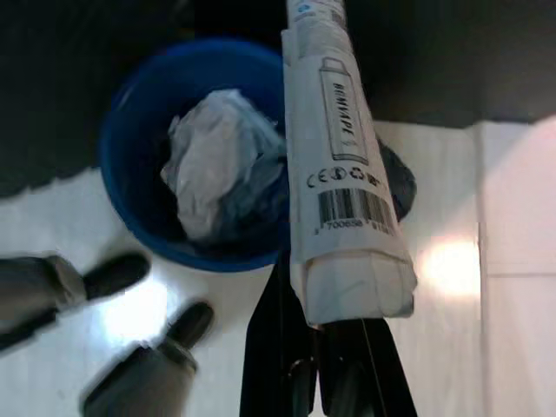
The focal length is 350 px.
[INFO] camera-to-white paper-wrapped tube at <340, 187> distance: 8.7cm.
[INFO] the surface at <208, 288> depth estimate: 70.0cm.
